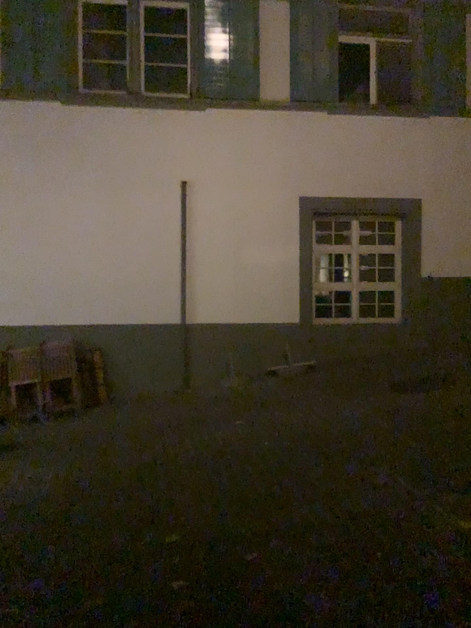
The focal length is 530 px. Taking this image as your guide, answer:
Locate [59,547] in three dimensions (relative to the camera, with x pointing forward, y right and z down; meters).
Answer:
(3.27, -1.09, 1.49)

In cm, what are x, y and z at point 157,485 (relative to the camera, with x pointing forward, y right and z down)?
(410, -60, 139)

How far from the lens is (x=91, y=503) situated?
3922 millimetres

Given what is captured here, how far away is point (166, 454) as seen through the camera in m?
4.76

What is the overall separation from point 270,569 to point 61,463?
104 inches

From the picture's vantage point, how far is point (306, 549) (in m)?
2.94

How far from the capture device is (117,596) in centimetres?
270

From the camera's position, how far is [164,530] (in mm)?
3367

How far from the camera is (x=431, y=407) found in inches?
196

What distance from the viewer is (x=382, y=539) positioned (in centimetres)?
294

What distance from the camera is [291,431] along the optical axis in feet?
16.0

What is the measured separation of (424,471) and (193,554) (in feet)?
5.91

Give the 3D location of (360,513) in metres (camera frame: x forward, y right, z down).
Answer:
(3.30, 0.79, 1.29)

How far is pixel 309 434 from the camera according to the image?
15.6 ft
